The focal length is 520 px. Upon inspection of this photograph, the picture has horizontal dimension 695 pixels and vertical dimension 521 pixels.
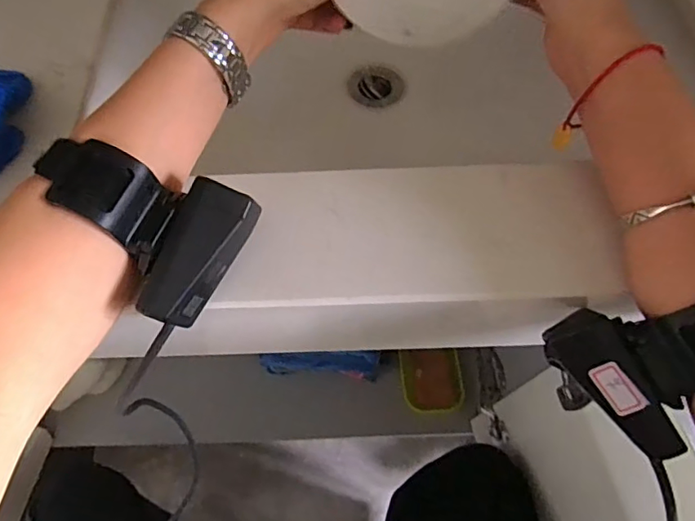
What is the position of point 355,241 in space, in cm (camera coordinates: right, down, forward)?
(0.3, -1.2, 28.6)

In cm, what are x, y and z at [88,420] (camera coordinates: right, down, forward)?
(-38.9, 23.7, 77.7)

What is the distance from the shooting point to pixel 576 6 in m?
0.265

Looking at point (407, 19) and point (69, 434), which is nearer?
point (407, 19)

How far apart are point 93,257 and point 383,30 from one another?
8.37 inches

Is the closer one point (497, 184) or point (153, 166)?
point (153, 166)

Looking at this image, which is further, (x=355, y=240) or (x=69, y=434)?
(x=69, y=434)

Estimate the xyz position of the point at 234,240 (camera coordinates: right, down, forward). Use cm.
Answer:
(-5.5, -1.0, 24.7)

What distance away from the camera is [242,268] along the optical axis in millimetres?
278

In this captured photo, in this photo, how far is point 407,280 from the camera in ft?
0.923

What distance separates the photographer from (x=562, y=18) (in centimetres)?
27.2

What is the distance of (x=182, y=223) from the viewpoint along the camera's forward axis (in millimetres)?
238

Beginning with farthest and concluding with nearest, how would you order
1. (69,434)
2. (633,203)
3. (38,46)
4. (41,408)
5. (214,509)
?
(214,509) > (69,434) > (38,46) > (633,203) > (41,408)

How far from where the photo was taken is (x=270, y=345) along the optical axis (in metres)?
0.336

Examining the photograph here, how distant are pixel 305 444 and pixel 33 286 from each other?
0.925 m

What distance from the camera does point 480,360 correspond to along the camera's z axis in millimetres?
711

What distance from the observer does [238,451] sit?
1.034m

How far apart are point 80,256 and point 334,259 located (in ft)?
0.415

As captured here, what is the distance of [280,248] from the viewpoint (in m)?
0.283

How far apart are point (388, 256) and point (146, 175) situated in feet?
0.430

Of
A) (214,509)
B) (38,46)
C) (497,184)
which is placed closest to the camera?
(497,184)

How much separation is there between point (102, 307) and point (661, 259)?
25.8 centimetres

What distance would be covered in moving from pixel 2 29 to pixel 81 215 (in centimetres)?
22.8
